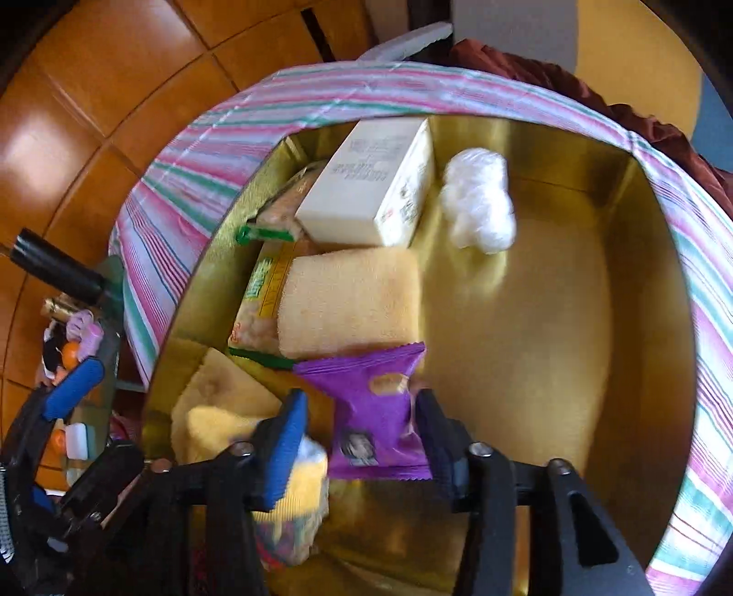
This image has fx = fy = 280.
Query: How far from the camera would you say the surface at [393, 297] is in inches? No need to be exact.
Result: 5 inches
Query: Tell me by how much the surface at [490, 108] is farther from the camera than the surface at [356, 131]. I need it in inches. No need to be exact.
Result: 2 inches
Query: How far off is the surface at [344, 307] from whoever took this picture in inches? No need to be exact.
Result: 5 inches
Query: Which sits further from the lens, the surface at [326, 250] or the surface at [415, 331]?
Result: the surface at [326, 250]
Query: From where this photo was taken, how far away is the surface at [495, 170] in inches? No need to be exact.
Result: 5 inches
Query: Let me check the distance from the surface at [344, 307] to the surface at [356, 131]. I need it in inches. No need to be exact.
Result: 5 inches
